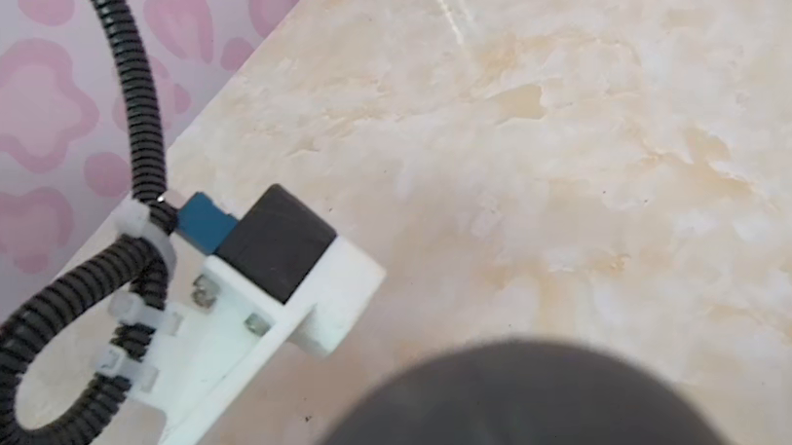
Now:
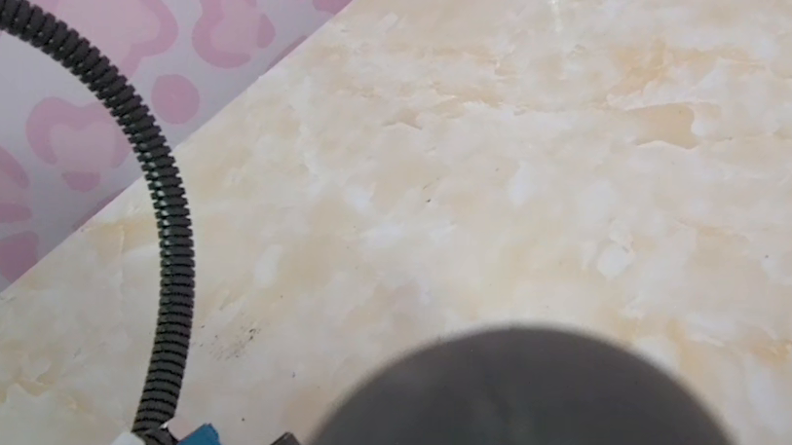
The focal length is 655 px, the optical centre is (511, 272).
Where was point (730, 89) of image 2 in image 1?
[569, 62]
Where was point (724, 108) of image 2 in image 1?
[565, 79]
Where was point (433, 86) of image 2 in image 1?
[326, 113]
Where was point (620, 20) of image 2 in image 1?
[477, 24]
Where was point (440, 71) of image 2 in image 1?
[331, 99]
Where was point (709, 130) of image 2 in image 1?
[554, 100]
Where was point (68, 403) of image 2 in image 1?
out of view
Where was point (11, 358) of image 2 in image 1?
out of view
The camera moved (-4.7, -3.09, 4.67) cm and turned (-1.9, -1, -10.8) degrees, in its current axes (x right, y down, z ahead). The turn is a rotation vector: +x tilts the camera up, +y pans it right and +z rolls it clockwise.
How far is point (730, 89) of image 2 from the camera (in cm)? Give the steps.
Same point in image 1: (569, 62)
Lens distortion: small, but non-square pixels can throw off triangulation
Depth by eye ≈ 32.6 cm
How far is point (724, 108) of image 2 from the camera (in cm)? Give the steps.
Same point in image 1: (565, 79)
Lens distortion: small, but non-square pixels can throw off triangulation
Depth by eye ≈ 32.0 cm
